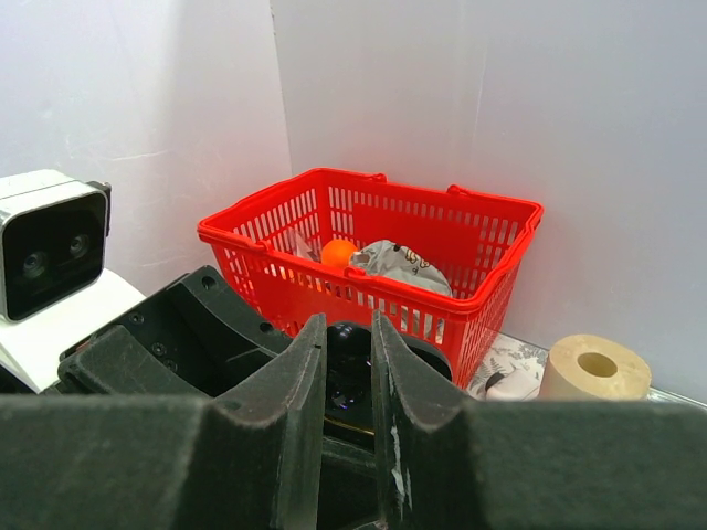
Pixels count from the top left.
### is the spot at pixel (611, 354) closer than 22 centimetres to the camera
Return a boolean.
False

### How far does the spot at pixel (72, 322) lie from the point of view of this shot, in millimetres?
~161 millimetres

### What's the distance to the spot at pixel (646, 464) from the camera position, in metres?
~0.032 metres

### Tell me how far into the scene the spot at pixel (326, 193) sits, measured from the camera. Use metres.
~0.872 metres

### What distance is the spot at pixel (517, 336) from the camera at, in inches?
~31.3 inches

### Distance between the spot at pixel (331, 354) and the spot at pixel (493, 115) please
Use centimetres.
~61.1 centimetres

